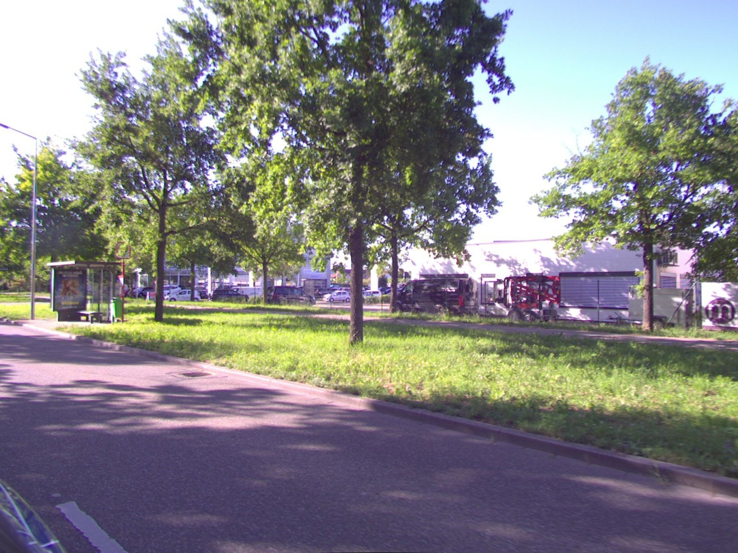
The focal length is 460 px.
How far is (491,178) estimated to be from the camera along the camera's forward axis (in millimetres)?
23272

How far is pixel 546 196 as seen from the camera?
16.5m

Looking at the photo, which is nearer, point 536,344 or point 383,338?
point 536,344

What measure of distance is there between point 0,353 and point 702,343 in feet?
54.7

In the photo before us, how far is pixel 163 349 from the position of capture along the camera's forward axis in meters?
10.5

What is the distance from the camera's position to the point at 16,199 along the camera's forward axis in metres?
27.1

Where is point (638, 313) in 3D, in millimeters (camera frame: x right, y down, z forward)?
(11595, 1527, 19551)

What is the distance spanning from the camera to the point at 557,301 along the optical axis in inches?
903

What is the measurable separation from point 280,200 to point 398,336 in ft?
15.4

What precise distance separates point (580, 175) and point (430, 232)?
1004 centimetres

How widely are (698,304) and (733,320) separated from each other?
120 cm

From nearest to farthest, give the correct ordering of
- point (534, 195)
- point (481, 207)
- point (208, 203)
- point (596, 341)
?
point (596, 341) → point (534, 195) → point (208, 203) → point (481, 207)

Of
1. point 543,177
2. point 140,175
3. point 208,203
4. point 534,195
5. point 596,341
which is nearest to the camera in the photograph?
point 596,341

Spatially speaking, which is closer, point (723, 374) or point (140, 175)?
point (723, 374)

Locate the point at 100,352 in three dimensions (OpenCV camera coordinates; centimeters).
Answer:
(-649, 179, 1128)

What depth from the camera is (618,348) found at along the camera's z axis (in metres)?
10.3

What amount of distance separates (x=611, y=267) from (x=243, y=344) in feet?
66.5

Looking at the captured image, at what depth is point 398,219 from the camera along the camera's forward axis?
10.8 m

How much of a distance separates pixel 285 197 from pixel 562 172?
10326 millimetres

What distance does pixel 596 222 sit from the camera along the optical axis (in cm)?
1544

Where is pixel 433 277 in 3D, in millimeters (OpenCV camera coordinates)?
(4485, 51, 31677)

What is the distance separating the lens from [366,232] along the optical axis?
10408mm

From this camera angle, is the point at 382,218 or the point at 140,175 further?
the point at 140,175
